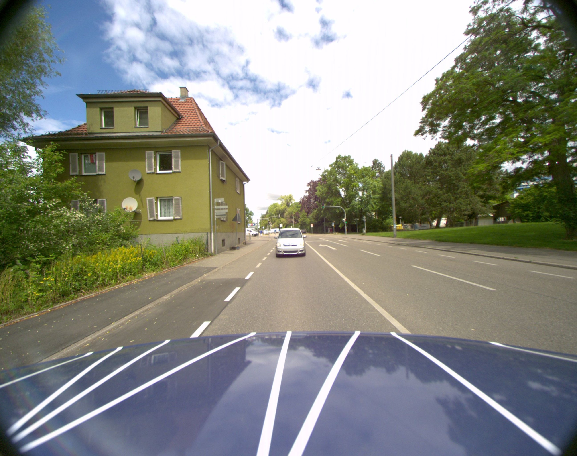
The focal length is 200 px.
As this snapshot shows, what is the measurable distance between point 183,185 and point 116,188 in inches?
154

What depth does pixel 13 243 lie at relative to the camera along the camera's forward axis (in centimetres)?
489

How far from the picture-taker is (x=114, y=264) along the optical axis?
20.1 feet

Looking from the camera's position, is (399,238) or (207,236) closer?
(207,236)

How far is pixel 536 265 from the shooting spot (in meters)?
7.65

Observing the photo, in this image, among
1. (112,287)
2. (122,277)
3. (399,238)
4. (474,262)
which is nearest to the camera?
(112,287)

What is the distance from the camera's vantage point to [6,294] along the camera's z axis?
3701mm

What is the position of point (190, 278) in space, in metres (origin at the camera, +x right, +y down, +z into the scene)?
(-3.47, 1.70, 7.08)

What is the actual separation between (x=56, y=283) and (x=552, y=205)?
2358 centimetres

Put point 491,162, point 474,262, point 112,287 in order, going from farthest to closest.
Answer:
point 491,162 > point 474,262 > point 112,287

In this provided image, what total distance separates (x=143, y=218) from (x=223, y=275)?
7.70 meters

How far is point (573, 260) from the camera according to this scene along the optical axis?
7.94 metres

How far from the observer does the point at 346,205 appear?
52048 mm

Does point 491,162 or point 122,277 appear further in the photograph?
point 491,162

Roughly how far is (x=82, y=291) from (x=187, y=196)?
25.0 ft

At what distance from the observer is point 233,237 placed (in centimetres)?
1657

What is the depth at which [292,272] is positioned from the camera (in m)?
7.75

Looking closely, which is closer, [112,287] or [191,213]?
[112,287]

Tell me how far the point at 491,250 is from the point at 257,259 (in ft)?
42.9

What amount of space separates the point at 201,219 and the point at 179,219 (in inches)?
48.0

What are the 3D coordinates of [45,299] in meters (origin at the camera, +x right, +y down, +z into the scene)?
(-5.09, 1.44, 4.22)

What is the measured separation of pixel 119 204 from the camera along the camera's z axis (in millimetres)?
11795

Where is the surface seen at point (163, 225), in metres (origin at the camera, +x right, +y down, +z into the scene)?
(-7.33, -0.25, 11.77)
